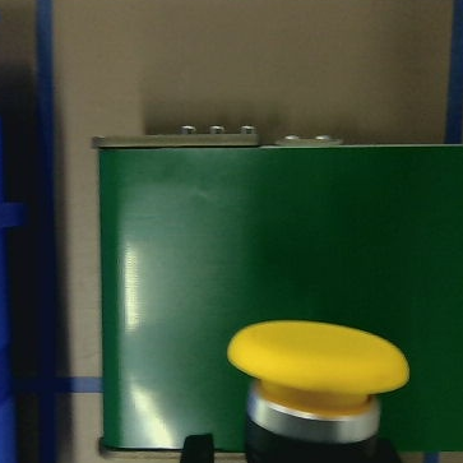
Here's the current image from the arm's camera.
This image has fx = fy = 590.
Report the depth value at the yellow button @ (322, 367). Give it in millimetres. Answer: 151 mm.
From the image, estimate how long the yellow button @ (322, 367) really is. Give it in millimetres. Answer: 49 mm.
